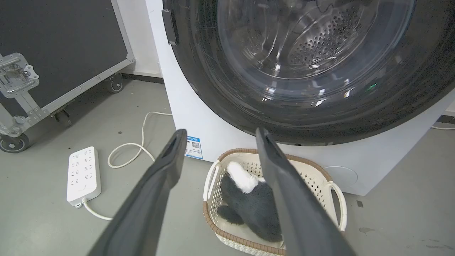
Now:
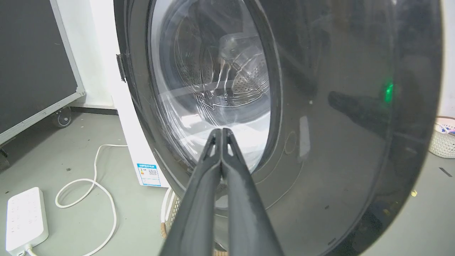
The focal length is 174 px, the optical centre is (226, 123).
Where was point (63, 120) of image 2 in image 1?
[115, 86]
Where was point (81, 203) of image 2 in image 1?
[129, 166]
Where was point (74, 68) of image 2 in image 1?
[124, 34]
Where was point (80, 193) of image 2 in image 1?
[129, 156]
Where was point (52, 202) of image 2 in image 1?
[105, 162]
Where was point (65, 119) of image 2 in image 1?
[117, 85]
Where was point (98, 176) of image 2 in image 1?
[145, 142]
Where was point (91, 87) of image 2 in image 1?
[140, 55]
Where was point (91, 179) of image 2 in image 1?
[139, 144]
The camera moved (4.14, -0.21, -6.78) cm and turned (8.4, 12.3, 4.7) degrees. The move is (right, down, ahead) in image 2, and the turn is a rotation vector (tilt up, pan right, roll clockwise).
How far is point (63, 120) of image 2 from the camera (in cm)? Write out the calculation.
Match in image 1: (115, 86)
Lens distortion: too large to triangulate
Depth: about 100.4 cm
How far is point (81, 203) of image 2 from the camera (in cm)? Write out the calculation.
Match in image 1: (129, 166)
Lens distortion: too large to triangulate
Depth: about 60.3 cm
